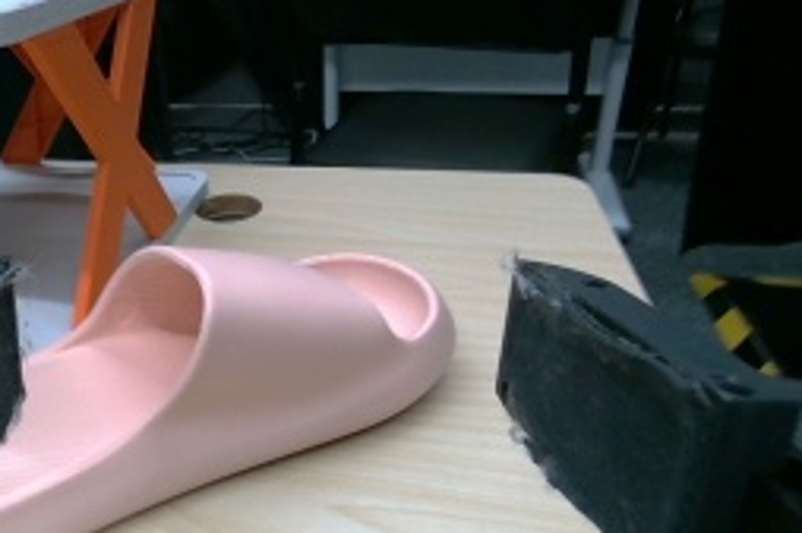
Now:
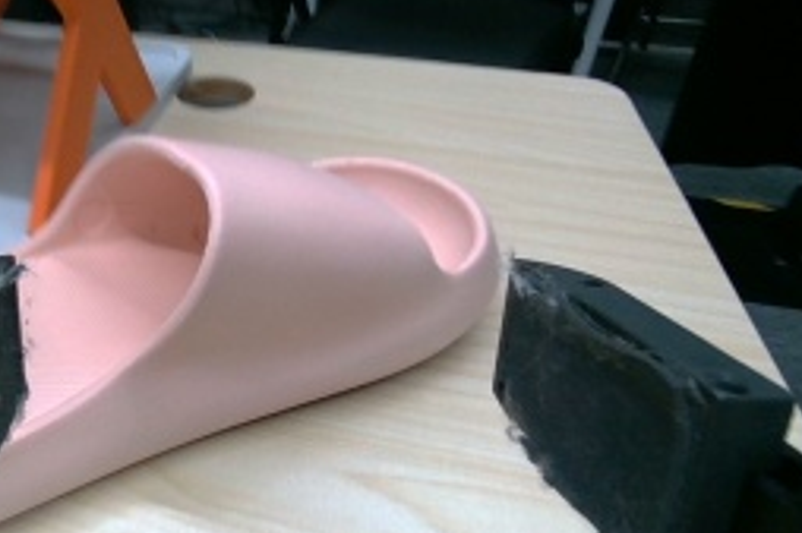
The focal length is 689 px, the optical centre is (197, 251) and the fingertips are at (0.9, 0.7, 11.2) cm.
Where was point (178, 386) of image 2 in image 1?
[188, 438]
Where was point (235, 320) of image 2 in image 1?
[228, 383]
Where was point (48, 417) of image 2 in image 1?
[87, 463]
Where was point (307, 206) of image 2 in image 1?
[284, 293]
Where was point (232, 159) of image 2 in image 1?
[225, 260]
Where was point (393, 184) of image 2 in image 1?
[362, 273]
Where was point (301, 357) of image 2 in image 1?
[286, 412]
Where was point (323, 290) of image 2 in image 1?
[298, 357]
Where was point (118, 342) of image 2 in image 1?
[140, 405]
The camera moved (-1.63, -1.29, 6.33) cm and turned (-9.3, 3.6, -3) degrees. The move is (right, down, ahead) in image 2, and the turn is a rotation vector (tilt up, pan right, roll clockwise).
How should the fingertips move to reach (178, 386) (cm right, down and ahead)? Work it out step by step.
Match in image 1: (188, 438)
Lens distortion: small
With the camera's turn undone = (188, 438) rotated by (9.3, -3.6, 3) degrees = (139, 321)
Shift in y = 321 - 386 = -65 px
Pixels from centre = 321 - 251 = 70 px
Depth = (focal length · move down - pixels from centre · move ahead) / shift = (689 · (-1.29) - 70 · 6.33) / (-65) = (-888.81 - 443.1) / (-65) = -1331.91 / (-65) = 20.5 cm
Right of the camera = (x - centre x) · depth / focal length = (178 - 197) · 20.5 / 689 = -0.6 cm
Down from the camera = (y - centre y) · depth / focal length = (386 - 251) · 20.5 / 689 = 4.0 cm
From the fingertips = (right, down, depth) - fingertips = (-0.6, 4.0, 20.5) - (0.9, 0.7, 11.2) = (-1.5, 3.3, 9.3) cm
Between the fingers? no
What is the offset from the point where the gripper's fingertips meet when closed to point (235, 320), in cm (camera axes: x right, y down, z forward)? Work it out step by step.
Match in image 1: (228, 383)
Lens distortion: small
With the camera's turn undone = (228, 383) rotated by (9.3, -3.6, 3) degrees = (181, 270)
Shift in x = 181 - 235 = -54 px
Pixels from centre = 181 - 197 = -16 px
Depth = (focal length · move right - pixels from centre · move ahead) / shift = (689 · (-1.63) - (-16) · 6.33) / (-54) = (-1123.07 - (-101.28)) / (-54) = -1021.79 / (-54) = 18.9 cm
Right of the camera = (x - centre x) · depth / focal length = (235 - 197) · 18.9 / 689 = 1.0 cm
Down from the camera = (y - centre y) · depth / focal length = (320 - 251) · 18.9 / 689 = 1.9 cm
From the fingertips = (right, down, depth) - fingertips = (1.0, 1.9, 18.9) - (0.9, 0.7, 11.2) = (0.1, 1.2, 7.7) cm
Between the fingers? no
